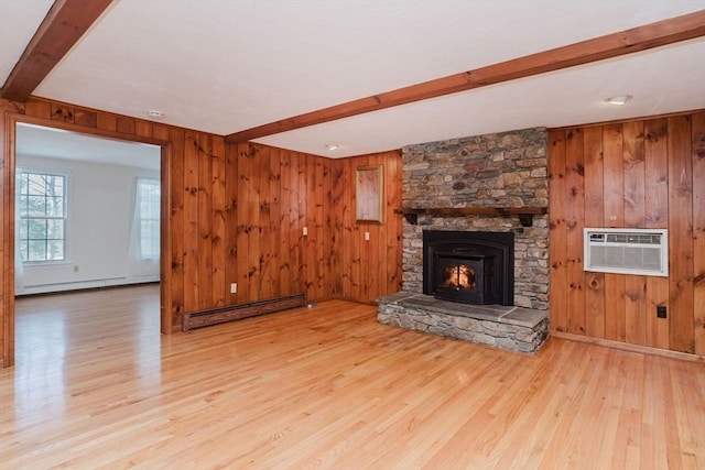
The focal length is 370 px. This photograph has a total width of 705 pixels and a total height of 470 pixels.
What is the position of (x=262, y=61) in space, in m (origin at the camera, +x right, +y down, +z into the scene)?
(-0.59, -1.15, 2.45)

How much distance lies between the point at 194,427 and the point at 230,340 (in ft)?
5.72

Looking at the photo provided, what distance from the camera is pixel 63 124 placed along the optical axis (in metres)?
3.37

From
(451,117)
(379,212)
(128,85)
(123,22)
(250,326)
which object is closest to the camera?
(123,22)

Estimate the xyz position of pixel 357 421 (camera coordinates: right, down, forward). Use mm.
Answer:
(31, 1167, 2330)

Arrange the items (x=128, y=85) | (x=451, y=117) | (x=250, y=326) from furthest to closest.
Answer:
1. (x=250, y=326)
2. (x=451, y=117)
3. (x=128, y=85)

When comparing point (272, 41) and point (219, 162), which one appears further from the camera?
point (219, 162)

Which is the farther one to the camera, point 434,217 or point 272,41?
point 434,217

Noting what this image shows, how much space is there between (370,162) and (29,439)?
473 centimetres

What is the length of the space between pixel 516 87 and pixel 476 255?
204 centimetres

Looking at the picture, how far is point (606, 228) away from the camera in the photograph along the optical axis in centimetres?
380

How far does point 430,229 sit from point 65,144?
212 inches

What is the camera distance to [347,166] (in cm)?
597

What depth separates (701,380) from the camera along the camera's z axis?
2963 mm

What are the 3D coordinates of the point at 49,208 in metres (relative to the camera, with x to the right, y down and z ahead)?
(-5.37, -0.47, 6.58)

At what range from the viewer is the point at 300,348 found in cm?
369

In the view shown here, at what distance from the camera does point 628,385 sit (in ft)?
9.37

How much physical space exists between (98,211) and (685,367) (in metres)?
8.80

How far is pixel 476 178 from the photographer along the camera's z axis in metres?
4.46

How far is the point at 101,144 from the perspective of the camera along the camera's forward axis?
5355mm

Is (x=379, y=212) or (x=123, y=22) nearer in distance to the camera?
(x=123, y=22)

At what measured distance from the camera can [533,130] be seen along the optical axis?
13.2ft

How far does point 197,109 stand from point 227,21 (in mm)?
1740
